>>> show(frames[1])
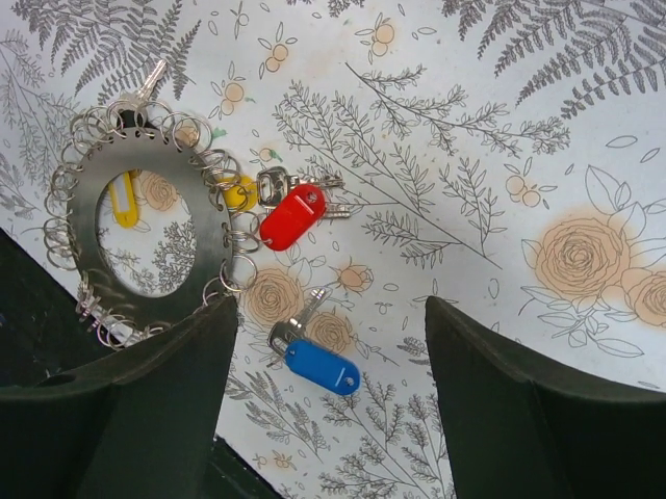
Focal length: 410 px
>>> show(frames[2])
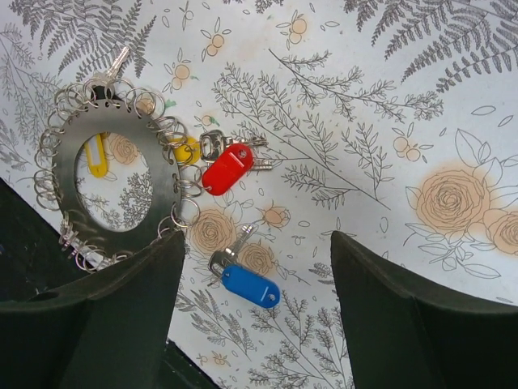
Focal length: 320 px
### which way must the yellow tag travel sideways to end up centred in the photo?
right

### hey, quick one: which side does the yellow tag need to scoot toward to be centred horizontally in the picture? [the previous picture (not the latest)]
right

